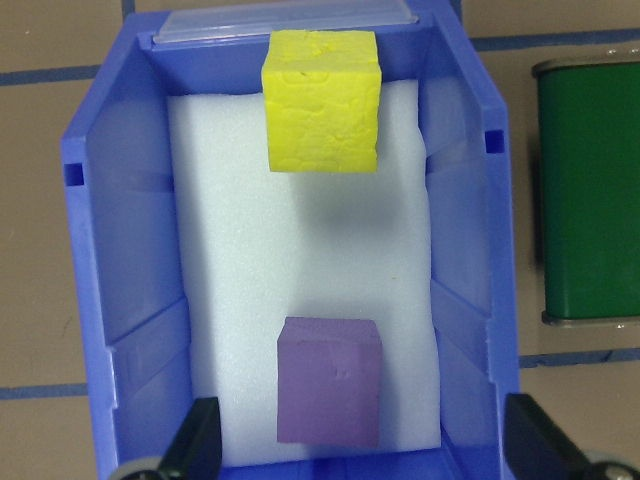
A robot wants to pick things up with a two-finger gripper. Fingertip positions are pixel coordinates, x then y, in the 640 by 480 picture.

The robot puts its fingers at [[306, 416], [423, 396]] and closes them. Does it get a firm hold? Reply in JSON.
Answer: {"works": false, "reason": "finger_hits_object"}

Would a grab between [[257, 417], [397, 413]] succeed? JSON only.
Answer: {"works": true}

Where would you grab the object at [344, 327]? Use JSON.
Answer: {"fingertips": [[266, 372], [392, 375]]}

